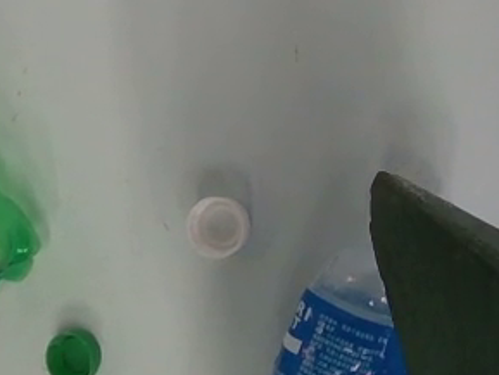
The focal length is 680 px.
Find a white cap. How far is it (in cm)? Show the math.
Location: (218, 225)
Edges: (218, 197), (218, 258)
Apparent size = 258 - 197 = 61 px
Actual size ≈ 3.1 cm
Depth = focal length · actual size / apparent size = 680 · 3.1 / 61 = 34.6 cm
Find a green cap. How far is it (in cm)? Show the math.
Location: (73, 358)
Edges: (48, 371), (99, 345)
Apparent size = √((99 - 48)² + (371 - 345)²) = 57 px
Actual size ≈ 3.4 cm
Depth = focal length · actual size / apparent size = 680 · 3.4 / 57 = 40.6 cm
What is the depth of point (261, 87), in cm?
35.5
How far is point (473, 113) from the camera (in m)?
0.31
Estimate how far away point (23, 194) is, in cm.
41.1
